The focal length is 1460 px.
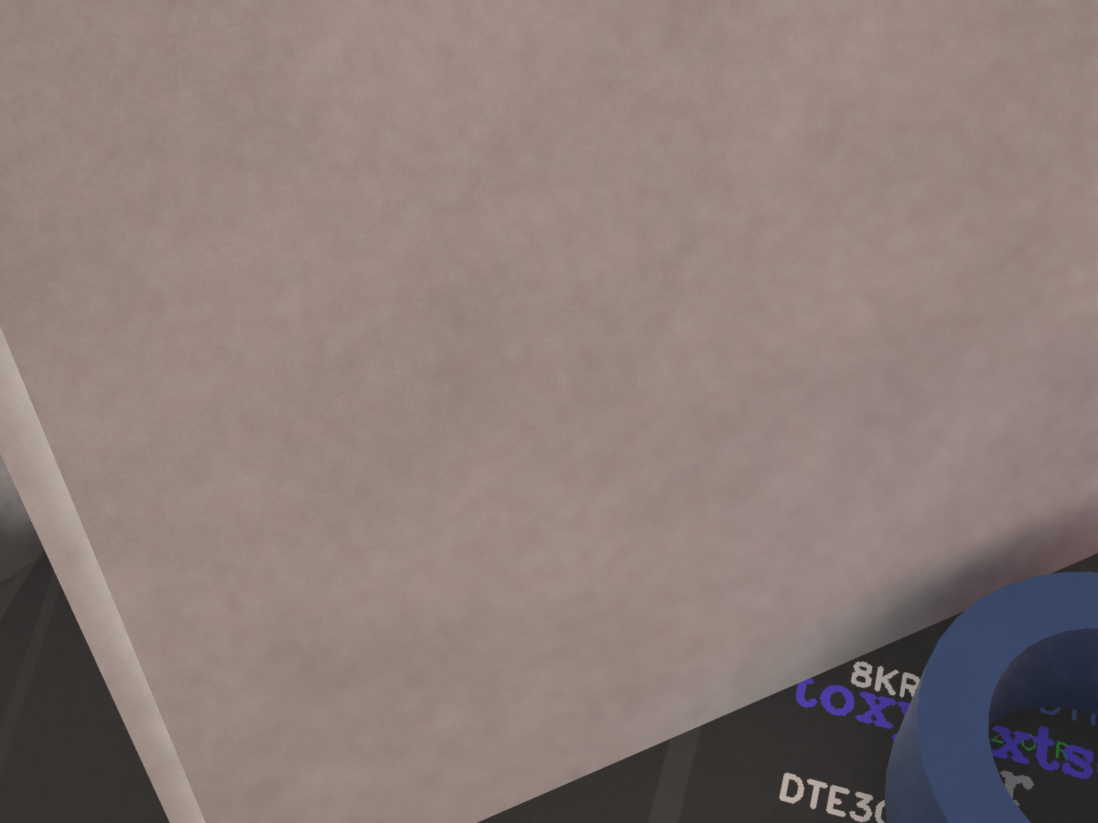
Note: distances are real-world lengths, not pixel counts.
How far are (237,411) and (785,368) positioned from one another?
0.420 ft

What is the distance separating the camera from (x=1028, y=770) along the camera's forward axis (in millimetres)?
446

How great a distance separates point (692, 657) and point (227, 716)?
14.2 cm

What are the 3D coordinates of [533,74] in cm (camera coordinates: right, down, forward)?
(-0.2, -5.3, 23.2)

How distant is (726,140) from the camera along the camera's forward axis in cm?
26.3

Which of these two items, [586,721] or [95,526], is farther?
[586,721]

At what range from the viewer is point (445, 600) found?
335 millimetres

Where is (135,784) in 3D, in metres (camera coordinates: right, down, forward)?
(-0.124, 0.112, 0.441)

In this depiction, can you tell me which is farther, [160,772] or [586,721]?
[586,721]

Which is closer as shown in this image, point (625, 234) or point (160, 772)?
point (625, 234)

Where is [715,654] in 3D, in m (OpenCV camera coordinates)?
(0.048, 0.070, 0.421)

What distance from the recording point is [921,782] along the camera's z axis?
1.307 feet

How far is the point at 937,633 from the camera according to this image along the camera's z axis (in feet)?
1.564

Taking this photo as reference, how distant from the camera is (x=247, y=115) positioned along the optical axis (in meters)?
0.214

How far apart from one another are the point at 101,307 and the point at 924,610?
1.033 ft

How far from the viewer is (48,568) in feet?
1.605

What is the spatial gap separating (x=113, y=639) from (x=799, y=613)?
0.678 feet

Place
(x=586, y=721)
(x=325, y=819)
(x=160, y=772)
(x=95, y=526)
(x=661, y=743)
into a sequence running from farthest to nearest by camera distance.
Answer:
(x=661, y=743), (x=586, y=721), (x=325, y=819), (x=160, y=772), (x=95, y=526)

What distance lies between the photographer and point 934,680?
41.1cm

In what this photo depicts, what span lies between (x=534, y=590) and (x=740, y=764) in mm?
132

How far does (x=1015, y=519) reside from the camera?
44.5 centimetres

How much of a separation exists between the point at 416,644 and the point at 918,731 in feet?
0.486

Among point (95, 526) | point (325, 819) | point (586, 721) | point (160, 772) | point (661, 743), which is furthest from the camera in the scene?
point (661, 743)
